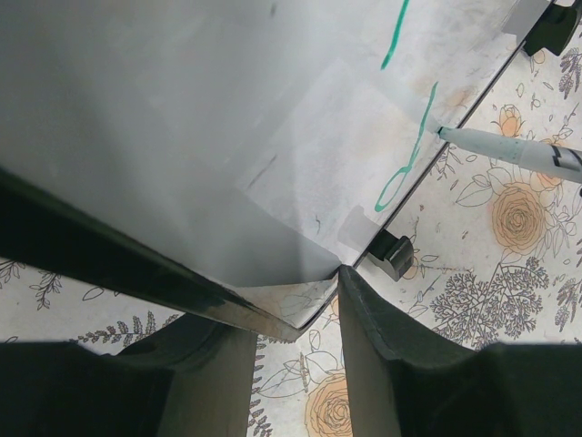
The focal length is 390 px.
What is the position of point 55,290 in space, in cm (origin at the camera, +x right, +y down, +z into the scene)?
(-9.5, 2.9, 16.0)

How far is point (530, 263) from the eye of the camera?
0.733 ft

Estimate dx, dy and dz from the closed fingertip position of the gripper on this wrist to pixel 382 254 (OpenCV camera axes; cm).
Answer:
(3.5, -0.5, 1.6)

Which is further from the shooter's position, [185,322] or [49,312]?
[49,312]

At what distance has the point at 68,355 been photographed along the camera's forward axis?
0.034 metres

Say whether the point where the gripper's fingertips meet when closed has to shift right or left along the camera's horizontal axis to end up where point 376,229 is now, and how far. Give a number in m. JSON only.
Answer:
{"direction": "right", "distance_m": 0.033}

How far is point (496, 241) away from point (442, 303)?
0.161 feet

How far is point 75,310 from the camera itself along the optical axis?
0.162 m

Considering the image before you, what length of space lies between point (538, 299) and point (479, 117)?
11.3cm

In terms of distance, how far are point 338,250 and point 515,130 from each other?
159 millimetres

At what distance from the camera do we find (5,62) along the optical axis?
3.0 centimetres

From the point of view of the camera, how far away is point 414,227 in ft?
0.667

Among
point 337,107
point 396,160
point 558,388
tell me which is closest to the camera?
point 558,388

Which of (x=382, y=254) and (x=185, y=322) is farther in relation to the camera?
(x=382, y=254)

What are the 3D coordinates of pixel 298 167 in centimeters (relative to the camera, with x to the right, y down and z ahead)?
(0.1, -0.9, 6.8)

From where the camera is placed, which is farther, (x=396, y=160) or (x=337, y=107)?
(x=396, y=160)

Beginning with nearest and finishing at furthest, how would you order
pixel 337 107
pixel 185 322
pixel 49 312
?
pixel 337 107 → pixel 185 322 → pixel 49 312

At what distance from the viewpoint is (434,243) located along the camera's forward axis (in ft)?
0.677

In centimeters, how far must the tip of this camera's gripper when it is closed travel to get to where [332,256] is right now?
2.5

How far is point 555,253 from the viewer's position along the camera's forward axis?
22.8cm

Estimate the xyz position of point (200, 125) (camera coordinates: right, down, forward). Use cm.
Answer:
(-1.0, -1.0, 4.4)

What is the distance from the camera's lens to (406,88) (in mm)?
89

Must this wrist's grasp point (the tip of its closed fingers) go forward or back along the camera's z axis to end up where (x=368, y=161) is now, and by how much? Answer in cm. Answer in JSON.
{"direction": "back", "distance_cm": 5.1}

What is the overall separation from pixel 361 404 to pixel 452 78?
0.314 feet

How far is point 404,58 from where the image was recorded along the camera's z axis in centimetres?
7.7

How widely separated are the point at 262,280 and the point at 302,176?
30mm

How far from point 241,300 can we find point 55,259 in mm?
52
